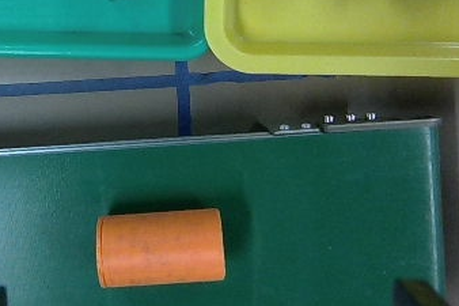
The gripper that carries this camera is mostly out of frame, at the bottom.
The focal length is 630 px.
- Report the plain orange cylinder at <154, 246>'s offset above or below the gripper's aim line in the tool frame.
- down by 8.5 centimetres
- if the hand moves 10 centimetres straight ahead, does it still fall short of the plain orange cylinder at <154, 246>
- yes
